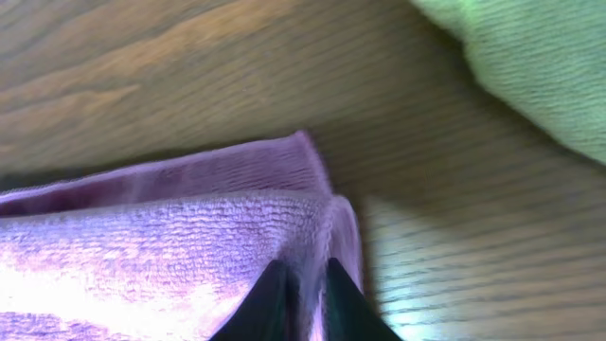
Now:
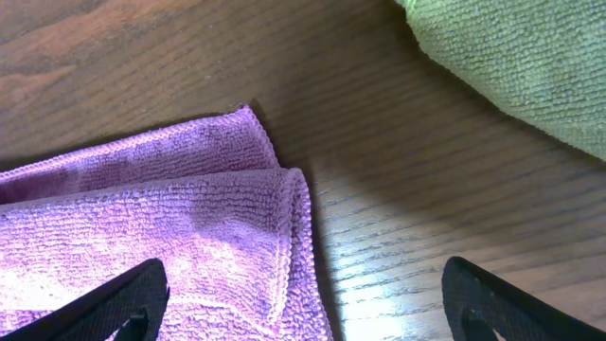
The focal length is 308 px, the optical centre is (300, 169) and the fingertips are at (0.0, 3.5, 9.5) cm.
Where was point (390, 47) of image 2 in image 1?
[445, 77]
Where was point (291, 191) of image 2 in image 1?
[331, 217]
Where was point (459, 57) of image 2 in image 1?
[519, 91]
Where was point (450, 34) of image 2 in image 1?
[510, 69]
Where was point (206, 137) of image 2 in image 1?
[261, 159]
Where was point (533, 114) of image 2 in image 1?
[597, 149]
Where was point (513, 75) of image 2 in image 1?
[576, 111]
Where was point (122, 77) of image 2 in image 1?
[182, 97]
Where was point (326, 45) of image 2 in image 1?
[380, 73]
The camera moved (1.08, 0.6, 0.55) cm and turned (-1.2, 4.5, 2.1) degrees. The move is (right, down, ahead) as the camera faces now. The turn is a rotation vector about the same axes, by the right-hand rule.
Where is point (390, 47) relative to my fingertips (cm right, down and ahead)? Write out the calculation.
Same point in image 1: (445, 77)
Lens distortion: small
Without the rotation = (445, 77) rotated by (1.2, -4.5, -2.1) degrees = (414, 68)
Disparity in x = 414 - 390 = 24 px
Pixels from centre = 414 - 300 = 114 px
Depth = (focal length × move right - pixels from centre × move ahead) / disparity = (308 × 1.08 - 114 × 0.55) / 24 = (332.64 - 62.7) / 24 = 269.94 / 24 = 11.2 cm
Right of the camera = (x - centre x) × depth / focal length = (390 - 300) × 11.2 / 308 = 3.3 cm
Down from the camera = (y - centre y) × depth / focal length = (47 - 169) × 11.2 / 308 = -4.4 cm
From the fingertips = (right, down, depth) - fingertips = (3.3, -4.4, 11.2) - (0.0, 3.5, 9.5) = (3.3, -7.9, 1.7) cm
Is that point where the fingertips would close? no
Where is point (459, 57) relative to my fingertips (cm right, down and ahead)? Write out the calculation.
Same point in image 1: (519, 91)
Lens distortion: small
Without the rotation = (519, 91) rotated by (1.2, -4.5, -2.1) degrees = (483, 81)
Disparity in x = 483 - 459 = 24 px
Pixels from centre = 483 - 300 = 183 px
Depth = (focal length × move right - pixels from centre × move ahead) / disparity = (308 × 1.08 - 183 × 0.55) / 24 = (332.64 - 100.65) / 24 = 231.99 / 24 = 9.7 cm
Right of the camera = (x - centre x) × depth / focal length = (459 - 300) × 9.7 / 308 = 5.0 cm
Down from the camera = (y - centre y) × depth / focal length = (57 - 169) × 9.7 / 308 = -3.5 cm
From the fingertips = (right, down, depth) - fingertips = (5.0, -3.5, 9.7) - (0.0, 3.5, 9.5) = (5.0, -7.0, 0.2) cm
Is that point where the fingertips would close? no
